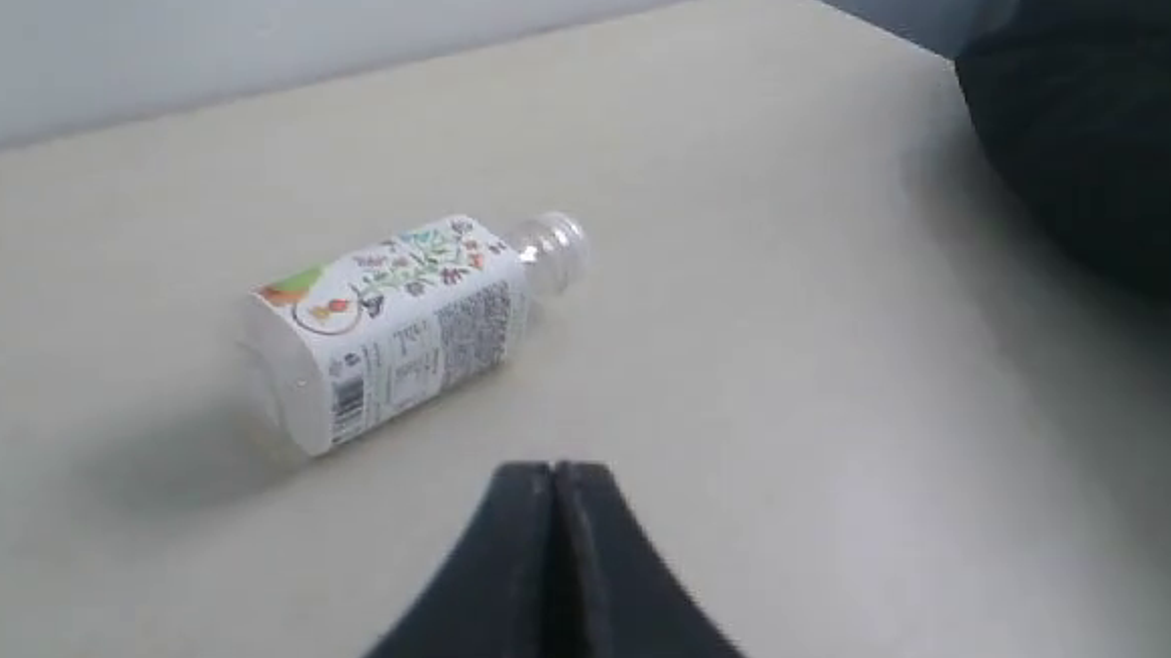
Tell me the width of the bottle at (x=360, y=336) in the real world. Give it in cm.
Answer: Something like 6.9 centimetres.
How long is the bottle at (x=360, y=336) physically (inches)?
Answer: It measures roughly 6.7 inches.
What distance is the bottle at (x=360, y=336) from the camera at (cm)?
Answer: About 38.6 centimetres from the camera.
